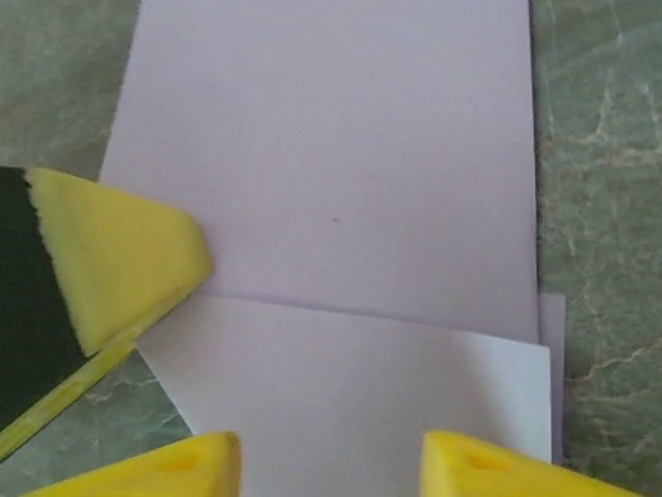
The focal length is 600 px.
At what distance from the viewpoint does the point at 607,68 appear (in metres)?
0.103

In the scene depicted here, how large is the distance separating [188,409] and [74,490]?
0.076m

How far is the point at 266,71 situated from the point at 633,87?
0.087 meters

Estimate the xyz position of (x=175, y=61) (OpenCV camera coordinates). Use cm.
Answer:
(-4.6, -5.5, 17.4)

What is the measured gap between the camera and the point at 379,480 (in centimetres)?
11.6

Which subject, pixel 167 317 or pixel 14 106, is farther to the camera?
pixel 14 106

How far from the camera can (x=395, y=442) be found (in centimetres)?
11.5

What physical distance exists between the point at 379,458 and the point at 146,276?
5.7cm

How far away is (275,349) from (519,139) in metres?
0.069

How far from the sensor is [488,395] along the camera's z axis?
0.348ft

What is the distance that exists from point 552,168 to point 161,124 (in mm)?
113

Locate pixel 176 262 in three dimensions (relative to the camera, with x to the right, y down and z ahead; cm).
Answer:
(-3.2, 0.3, 12.4)

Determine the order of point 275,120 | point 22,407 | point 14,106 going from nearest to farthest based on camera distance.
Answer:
point 22,407
point 275,120
point 14,106

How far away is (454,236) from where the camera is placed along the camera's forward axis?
116 millimetres

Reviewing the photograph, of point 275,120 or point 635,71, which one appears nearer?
point 635,71

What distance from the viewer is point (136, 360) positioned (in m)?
0.166

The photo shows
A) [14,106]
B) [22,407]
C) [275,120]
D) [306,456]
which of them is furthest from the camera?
[14,106]

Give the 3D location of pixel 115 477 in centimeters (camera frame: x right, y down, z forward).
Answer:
(-2.7, 2.9, 7.6)

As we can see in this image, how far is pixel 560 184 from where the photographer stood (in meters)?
0.105

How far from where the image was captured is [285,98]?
146mm

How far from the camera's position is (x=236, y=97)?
15.6 cm

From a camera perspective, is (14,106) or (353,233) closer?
(353,233)

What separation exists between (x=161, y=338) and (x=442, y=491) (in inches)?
3.83
